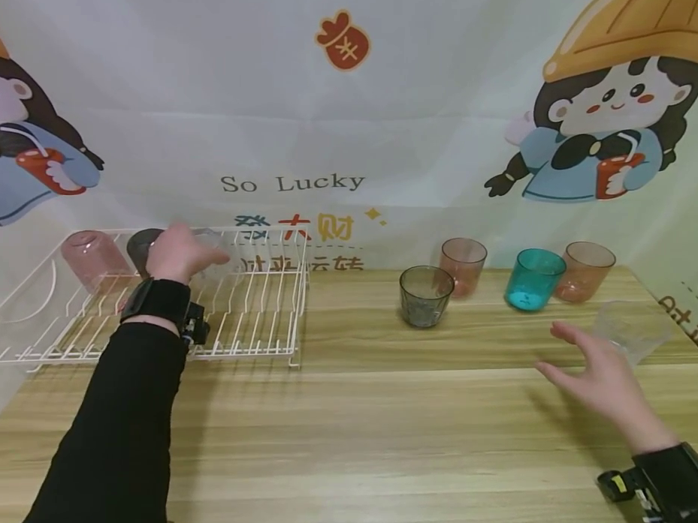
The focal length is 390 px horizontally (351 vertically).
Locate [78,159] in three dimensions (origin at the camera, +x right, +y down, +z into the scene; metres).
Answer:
(-0.395, -0.166, 0.576)

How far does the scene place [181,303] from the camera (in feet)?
1.379

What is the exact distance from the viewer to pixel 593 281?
0.638m

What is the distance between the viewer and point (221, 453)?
478 millimetres

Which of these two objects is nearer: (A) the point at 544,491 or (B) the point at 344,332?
(A) the point at 544,491

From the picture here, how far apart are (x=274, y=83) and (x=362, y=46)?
0.111 meters

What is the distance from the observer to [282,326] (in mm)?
627

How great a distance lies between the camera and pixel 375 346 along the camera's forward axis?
0.600 meters

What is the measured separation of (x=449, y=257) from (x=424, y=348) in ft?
0.560

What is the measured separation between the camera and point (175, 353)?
392mm

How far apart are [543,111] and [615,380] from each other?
370 mm

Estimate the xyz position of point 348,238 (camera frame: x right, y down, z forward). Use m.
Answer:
(-0.001, -0.045, 0.688)

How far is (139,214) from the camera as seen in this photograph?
2.181 feet

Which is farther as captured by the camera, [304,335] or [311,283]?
[311,283]

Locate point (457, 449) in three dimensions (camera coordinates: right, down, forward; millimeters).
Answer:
(133, 255, 470)

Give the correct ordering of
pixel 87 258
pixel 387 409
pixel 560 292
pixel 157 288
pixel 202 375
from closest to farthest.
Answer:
1. pixel 157 288
2. pixel 387 409
3. pixel 202 375
4. pixel 87 258
5. pixel 560 292

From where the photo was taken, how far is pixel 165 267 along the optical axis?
0.434 meters

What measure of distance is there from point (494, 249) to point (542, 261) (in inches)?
4.08

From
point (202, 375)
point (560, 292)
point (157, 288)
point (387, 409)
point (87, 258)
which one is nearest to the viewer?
point (157, 288)

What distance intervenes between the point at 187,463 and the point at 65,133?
0.512 metres

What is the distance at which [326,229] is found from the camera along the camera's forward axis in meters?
0.677

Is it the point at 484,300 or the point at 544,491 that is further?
the point at 484,300

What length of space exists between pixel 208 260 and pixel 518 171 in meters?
0.464
